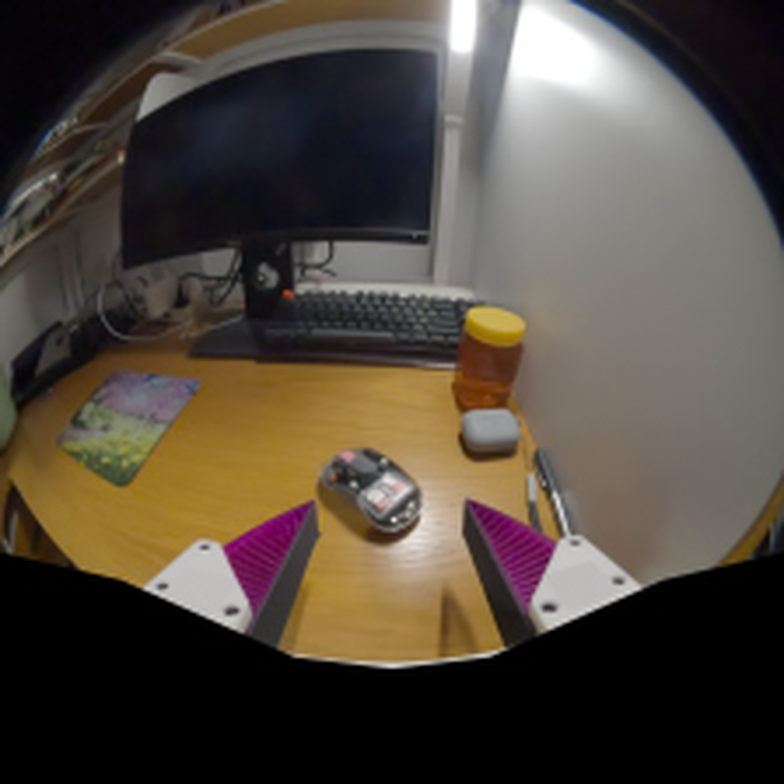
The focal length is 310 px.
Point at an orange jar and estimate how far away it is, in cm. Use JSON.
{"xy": [491, 344], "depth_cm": 33.2}
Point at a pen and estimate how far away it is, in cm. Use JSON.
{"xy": [544, 460], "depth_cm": 29.9}
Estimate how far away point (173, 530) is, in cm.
21.2
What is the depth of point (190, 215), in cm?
32.9
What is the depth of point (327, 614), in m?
0.18
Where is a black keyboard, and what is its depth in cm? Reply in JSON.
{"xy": [369, 327], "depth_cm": 44.5}
